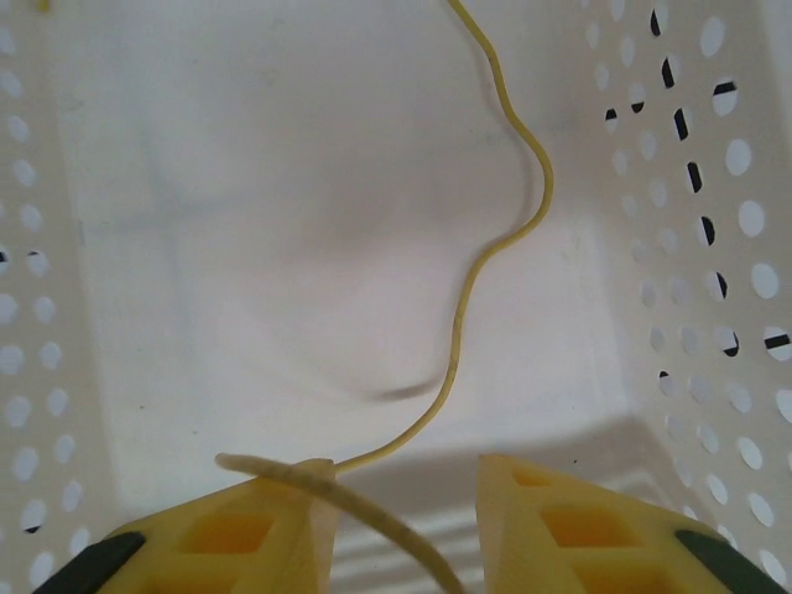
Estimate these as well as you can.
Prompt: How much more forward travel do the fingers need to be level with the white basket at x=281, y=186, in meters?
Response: 0.110 meters.

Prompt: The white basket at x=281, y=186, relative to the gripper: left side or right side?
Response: For the white basket at x=281, y=186, it's left.

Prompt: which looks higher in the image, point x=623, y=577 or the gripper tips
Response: The gripper tips are higher in the image.

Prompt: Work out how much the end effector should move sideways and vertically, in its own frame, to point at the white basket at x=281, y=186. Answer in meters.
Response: You'd move 0.044 meters to the left and 0.031 meters up.

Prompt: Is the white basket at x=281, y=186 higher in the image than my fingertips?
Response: Yes.

